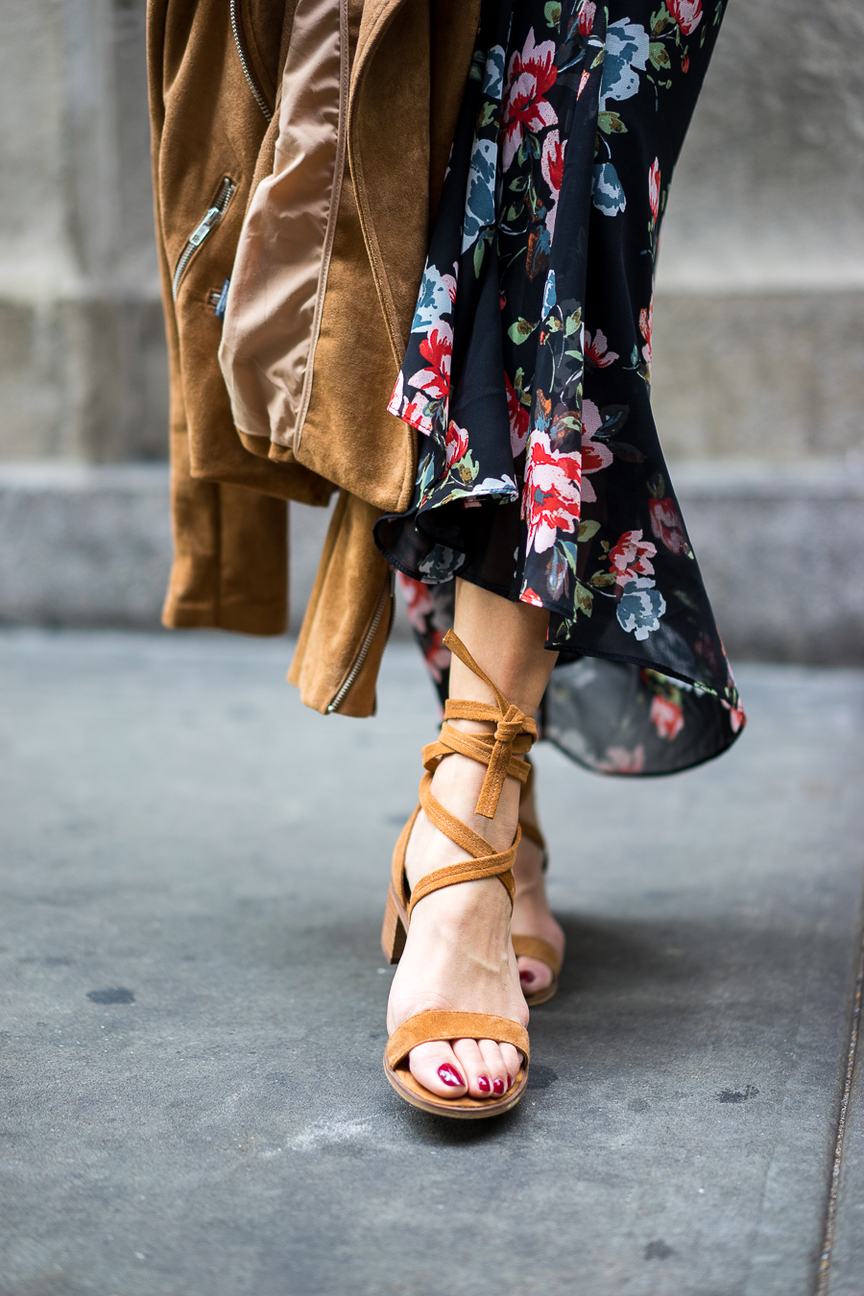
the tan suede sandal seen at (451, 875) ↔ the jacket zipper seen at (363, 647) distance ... 0.167 metres.
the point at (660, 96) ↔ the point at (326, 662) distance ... 0.412 metres.
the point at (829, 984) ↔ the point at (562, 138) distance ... 0.591 metres.
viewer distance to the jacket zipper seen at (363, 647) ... 1.117 metres.
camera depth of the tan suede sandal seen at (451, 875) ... 1.044 metres.
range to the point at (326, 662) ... 1.123 metres.
